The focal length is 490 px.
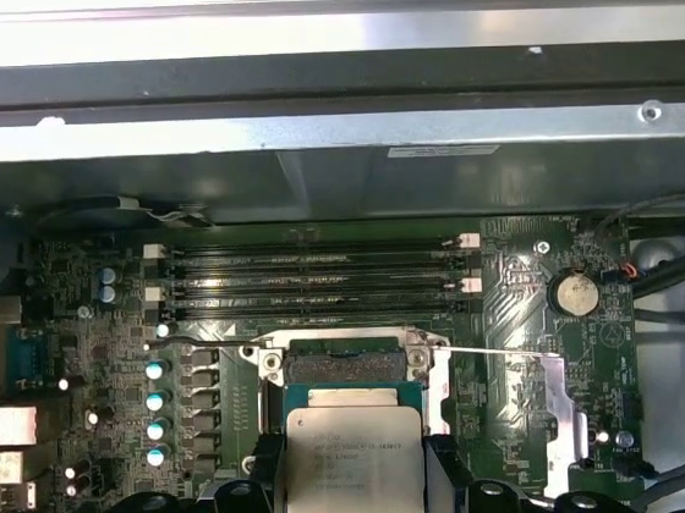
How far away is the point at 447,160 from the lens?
14.9cm

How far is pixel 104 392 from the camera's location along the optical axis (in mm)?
233

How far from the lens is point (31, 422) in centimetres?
20.4

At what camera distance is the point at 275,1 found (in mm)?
276

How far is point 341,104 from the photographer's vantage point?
0.09 meters

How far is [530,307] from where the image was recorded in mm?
241

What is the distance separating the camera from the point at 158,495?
0.11 m

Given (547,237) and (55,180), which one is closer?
(55,180)

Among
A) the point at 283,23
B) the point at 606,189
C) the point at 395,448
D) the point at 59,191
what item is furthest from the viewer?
the point at 283,23

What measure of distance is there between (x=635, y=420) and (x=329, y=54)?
0.24 meters

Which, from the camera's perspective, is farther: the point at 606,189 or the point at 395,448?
the point at 606,189

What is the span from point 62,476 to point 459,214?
0.23 metres

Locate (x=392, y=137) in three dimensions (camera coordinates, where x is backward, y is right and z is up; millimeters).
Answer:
(-94, 9, 23)

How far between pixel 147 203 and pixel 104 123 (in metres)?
0.12

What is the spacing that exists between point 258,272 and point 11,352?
12.4 centimetres

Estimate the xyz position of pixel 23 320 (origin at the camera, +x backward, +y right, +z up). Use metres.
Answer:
(-0.231, -0.157, -0.032)

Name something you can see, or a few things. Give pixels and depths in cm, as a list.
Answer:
- cpu (354, 474): 14.8 cm

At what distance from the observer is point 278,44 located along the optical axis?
27.5cm
